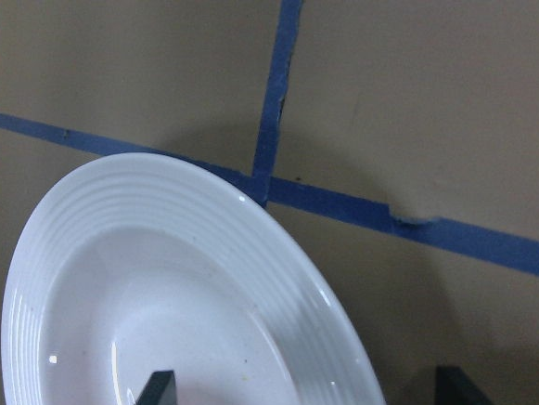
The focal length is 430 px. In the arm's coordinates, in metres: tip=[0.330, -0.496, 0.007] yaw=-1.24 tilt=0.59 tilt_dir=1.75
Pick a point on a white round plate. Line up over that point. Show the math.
White round plate: pixel (148, 267)
Spot straight below the gripper: (303, 381)
Gap right in the picture ≈ -0.072 m
Gap up in the picture ≈ 0.040 m
Picture right, in the arm's axes = (cos(yaw), sin(yaw)) = (cos(-1.24), sin(-1.24)) = (0.325, -0.946)
Picture up, in the arm's axes = (-sin(yaw), cos(yaw)) = (0.946, 0.325)
Move = gap right · picture right + gap up · picture up = -0.072 · (0.325, -0.946) + 0.040 · (0.946, 0.325) = (0.014, 0.081) m
Goal = tip + move = (0.330, -0.496) + (0.014, 0.081) = (0.344, -0.415) m
Distance to move = √(0.014² + 0.081²) = 0.082 m
Already lined up (within 0.02 m)? 0.082 ≥ 0.02, so no
